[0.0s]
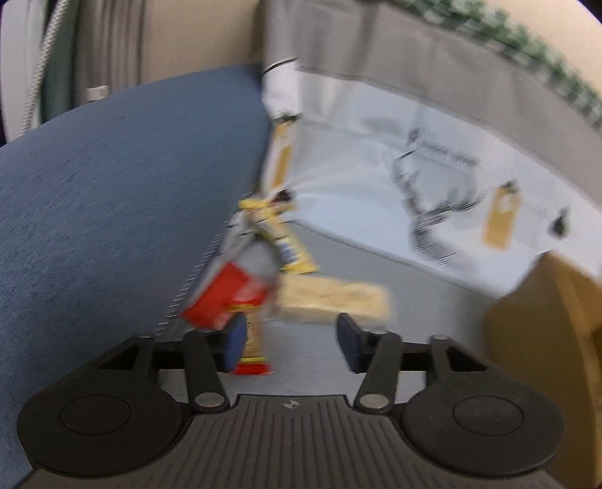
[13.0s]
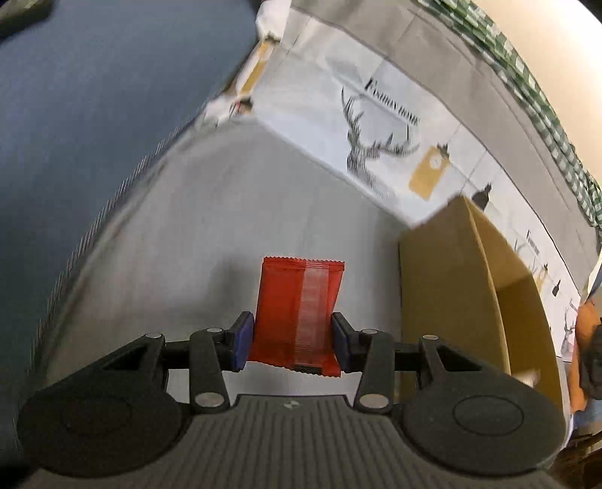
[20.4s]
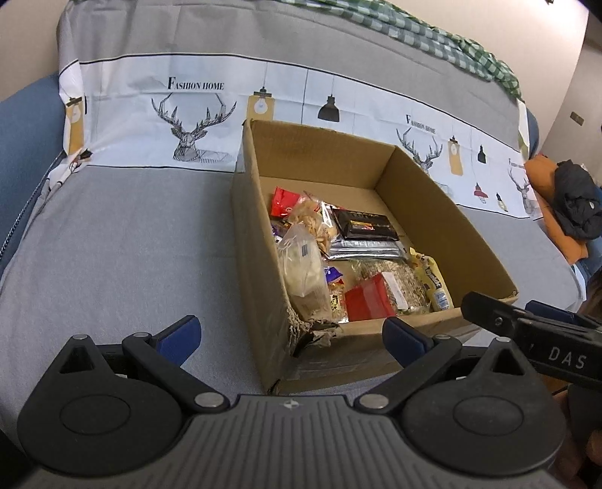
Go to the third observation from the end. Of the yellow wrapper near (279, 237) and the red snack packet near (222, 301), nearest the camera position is the red snack packet.
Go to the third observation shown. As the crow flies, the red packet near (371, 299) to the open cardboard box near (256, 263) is 13 cm.
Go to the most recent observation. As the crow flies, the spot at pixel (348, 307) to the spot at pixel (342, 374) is 9 cm.
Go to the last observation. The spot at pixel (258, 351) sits 25 cm from the camera.
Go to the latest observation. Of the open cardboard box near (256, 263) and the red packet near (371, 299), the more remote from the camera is the red packet.
